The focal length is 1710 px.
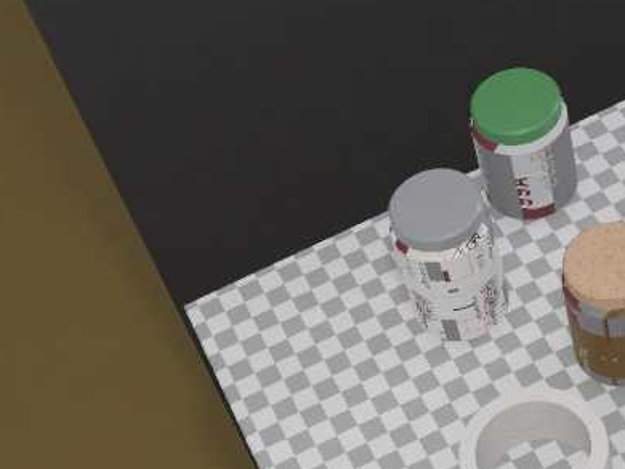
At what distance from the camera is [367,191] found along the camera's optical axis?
5.246 ft

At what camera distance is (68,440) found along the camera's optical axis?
6.645ft

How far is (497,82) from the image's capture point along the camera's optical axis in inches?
48.65

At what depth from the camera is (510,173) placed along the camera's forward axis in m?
1.232

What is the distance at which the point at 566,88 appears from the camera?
5.266ft

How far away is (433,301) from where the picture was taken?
118.3 centimetres

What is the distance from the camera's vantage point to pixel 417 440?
3.859 ft

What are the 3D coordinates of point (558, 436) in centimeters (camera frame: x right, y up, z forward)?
(16.6, -13.6, 114.6)

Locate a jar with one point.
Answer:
[523,143]

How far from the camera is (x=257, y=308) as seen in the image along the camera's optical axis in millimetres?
1284
